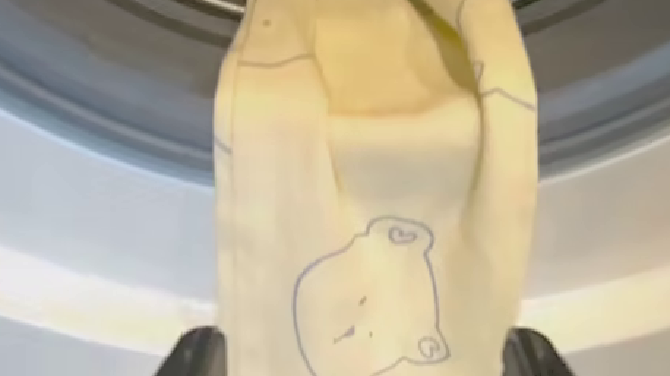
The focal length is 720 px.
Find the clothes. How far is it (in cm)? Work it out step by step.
Position in the image: (370, 252)
Endpoints: (213, 196), (539, 101)
Span in pixels = √((539 - 213)² + (196 - 101)²) = 340 px
Physical span ≈ 10.2 cm
Distance = focal length · physical span / span in pixels = 720 · 10.2 / 340 = 21.6 cm
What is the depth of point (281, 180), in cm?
21.0
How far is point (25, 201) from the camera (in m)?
0.239
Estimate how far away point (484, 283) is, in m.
0.244
